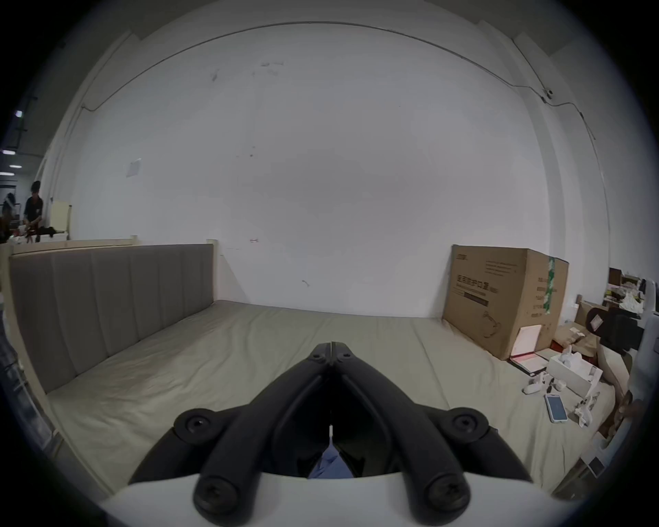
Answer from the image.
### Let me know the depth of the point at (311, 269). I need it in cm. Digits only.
112.8

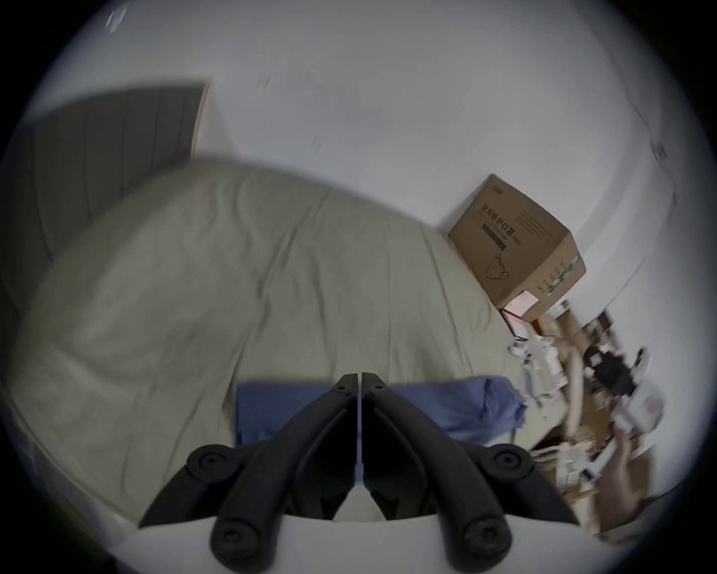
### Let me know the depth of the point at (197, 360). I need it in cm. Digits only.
22.2

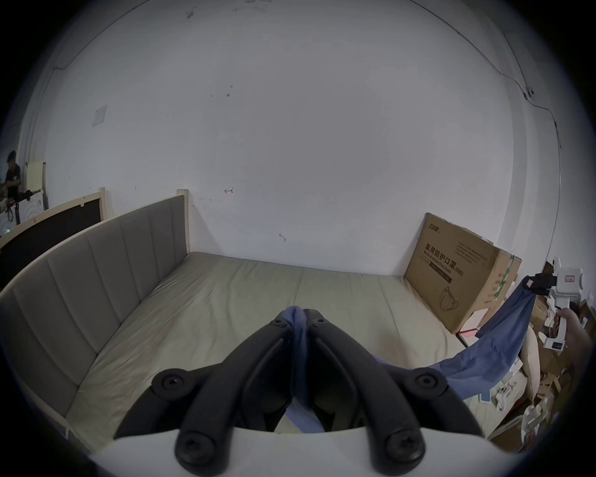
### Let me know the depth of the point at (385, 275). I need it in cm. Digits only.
113.0

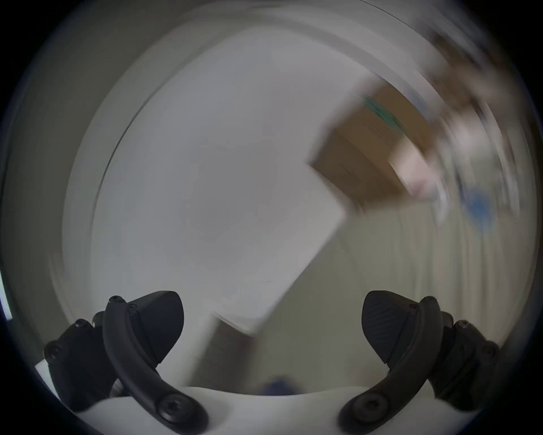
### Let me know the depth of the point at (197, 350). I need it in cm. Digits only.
133.9

